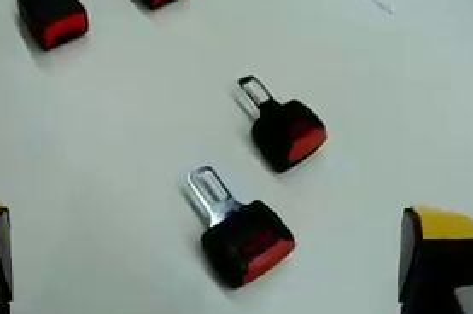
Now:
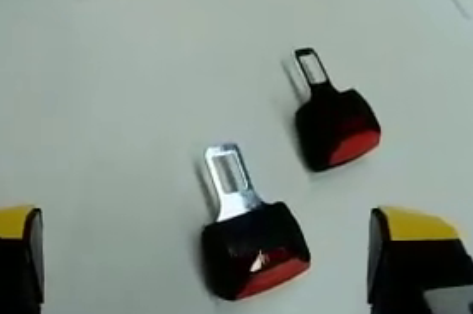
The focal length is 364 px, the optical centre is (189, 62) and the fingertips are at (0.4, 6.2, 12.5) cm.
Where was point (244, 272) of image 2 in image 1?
[243, 263]
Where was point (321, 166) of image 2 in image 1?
[283, 167]
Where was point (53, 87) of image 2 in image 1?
[49, 153]
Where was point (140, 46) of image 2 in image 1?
[111, 106]
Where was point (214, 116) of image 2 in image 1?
[182, 146]
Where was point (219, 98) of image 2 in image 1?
[185, 132]
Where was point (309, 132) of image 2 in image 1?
[266, 142]
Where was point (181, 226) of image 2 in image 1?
[181, 238]
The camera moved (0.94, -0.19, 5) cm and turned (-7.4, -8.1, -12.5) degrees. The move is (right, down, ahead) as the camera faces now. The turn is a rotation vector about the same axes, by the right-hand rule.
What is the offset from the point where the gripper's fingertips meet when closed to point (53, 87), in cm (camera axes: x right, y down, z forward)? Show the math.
Same point in image 1: (49, 153)
Lens distortion: too large to triangulate
Estimated depth: about 21.4 cm
Right of the camera: about -8.4 cm
Down from the camera: about 1.6 cm
From the fingertips = (right, down, depth) - fingertips = (-8.4, 1.6, 21.4) - (0.4, 6.2, 12.5) = (-8.8, -4.6, 8.9) cm
Between the fingers? no
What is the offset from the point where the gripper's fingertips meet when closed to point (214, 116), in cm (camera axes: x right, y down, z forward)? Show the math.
Same point in image 1: (182, 146)
Lens distortion: too large to triangulate
Estimated depth: about 23.0 cm
Right of the camera = (x - centre x) * depth / focal length = (214 - 189) * 23.0 / 364 = 1.6 cm
Down from the camera = (y - centre y) * depth / focal length = (116 - 62) * 23.0 / 364 = 3.4 cm
From the fingertips = (right, down, depth) - fingertips = (1.6, 3.4, 23.0) - (0.4, 6.2, 12.5) = (1.2, -2.8, 10.5) cm
Between the fingers? no
